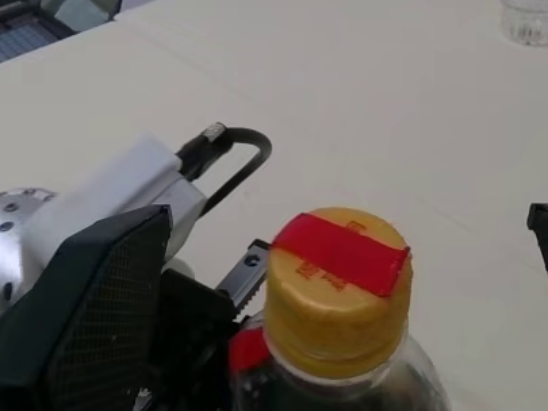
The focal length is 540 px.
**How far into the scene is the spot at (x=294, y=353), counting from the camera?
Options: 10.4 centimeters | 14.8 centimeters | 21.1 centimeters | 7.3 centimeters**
10.4 centimeters

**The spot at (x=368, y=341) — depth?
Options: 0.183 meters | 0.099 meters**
0.099 meters

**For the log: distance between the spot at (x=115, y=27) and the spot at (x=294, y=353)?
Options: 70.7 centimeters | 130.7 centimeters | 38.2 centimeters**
70.7 centimeters

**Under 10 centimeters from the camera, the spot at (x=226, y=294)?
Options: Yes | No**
No

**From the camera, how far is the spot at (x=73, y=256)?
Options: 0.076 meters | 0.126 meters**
0.076 meters

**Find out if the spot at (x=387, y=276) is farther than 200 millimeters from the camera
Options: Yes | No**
No

